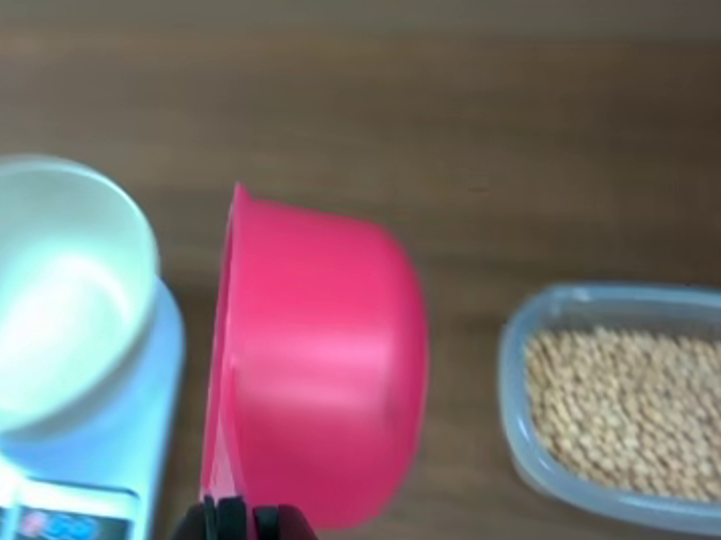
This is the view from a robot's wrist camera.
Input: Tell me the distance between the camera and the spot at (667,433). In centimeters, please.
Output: 36.0cm
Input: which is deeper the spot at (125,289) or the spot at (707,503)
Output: the spot at (125,289)
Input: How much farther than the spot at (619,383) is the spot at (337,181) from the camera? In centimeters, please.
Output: 12.4cm
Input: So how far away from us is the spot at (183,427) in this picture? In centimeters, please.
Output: 38.5cm
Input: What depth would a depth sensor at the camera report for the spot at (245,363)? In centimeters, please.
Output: 13.1cm
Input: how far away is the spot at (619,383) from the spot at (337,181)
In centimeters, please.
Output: 23.7cm
